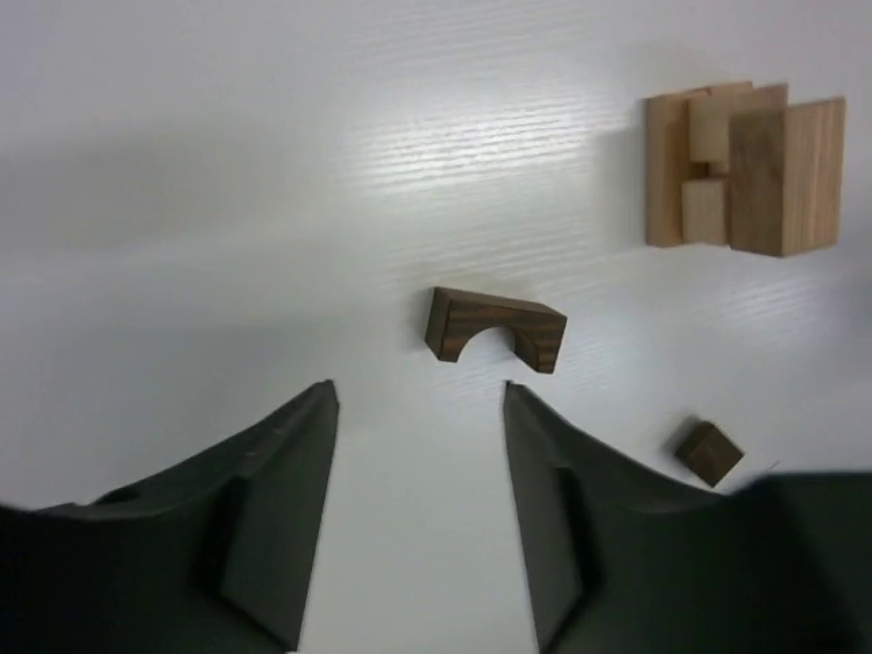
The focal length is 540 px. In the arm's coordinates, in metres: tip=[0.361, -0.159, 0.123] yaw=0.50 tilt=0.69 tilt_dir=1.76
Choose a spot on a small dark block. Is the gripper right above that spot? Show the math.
Small dark block: pixel (710, 454)
Where the gripper would land: (367, 316)
Error right in the image ≈ 0.197 m
Error up in the image ≈ -0.092 m
Image right, in the arm's axes = (cos(yaw), sin(yaw)) = (cos(0.50), sin(0.50)) = (0.878, 0.479)
Image up, in the arm's axes = (-sin(yaw), cos(yaw)) = (-0.479, 0.878)
Move = error right × image right + error up × image up = 0.197 × (0.878, 0.479) + (-0.092) × (-0.479, 0.878) = (0.217, 0.014) m
Goal = tip + move = (0.361, -0.159) + (0.217, 0.014) = (0.578, -0.145) m
Distance to move = √(0.217² + 0.014²) = 0.217 m
Lined up (within 0.02 m)? 0.217 ≥ 0.02, so no
